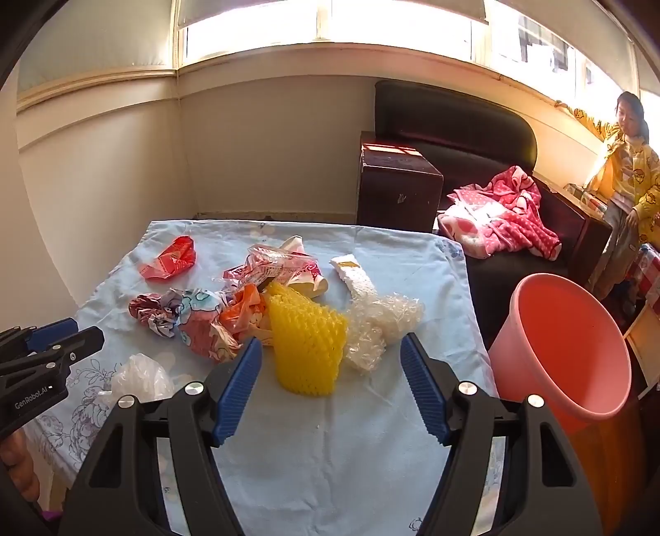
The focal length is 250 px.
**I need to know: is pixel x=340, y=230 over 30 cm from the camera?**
Yes.

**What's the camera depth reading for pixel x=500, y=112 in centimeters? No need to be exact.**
78

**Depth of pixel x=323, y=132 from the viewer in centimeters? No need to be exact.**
107

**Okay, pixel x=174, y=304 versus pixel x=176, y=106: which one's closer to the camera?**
pixel x=174, y=304

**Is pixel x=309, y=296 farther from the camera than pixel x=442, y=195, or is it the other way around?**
pixel x=442, y=195

